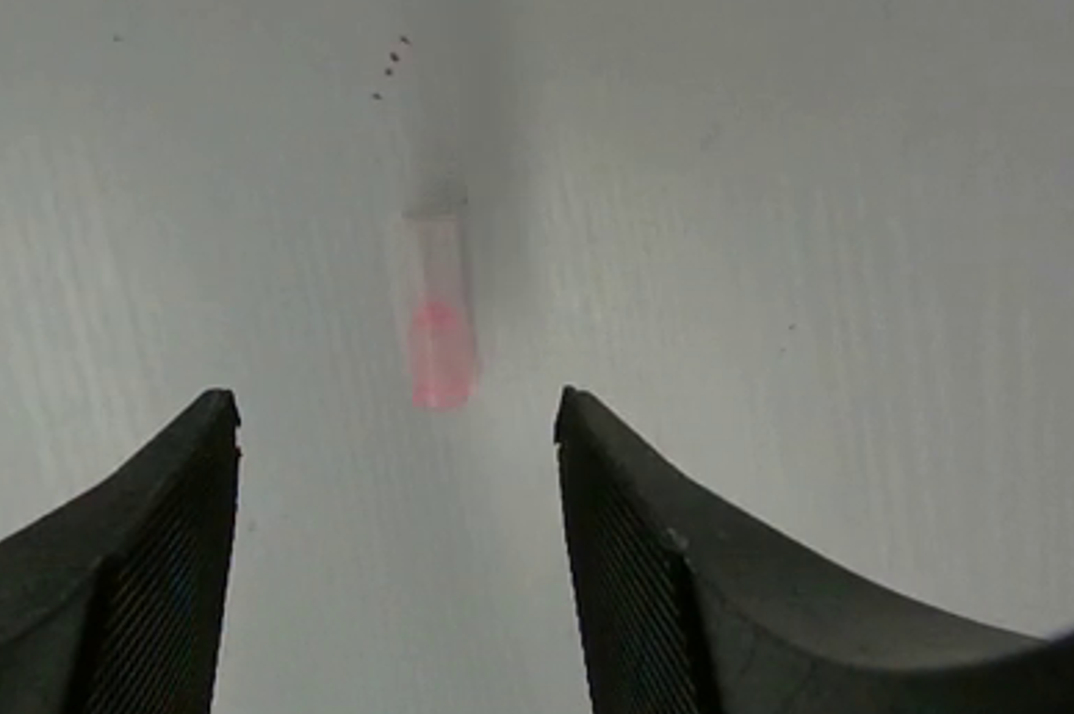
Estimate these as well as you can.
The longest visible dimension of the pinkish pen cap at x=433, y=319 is 4.3 cm.
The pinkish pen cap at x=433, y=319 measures 1.5 cm across.
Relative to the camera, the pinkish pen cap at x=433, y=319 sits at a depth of 23.6 cm.
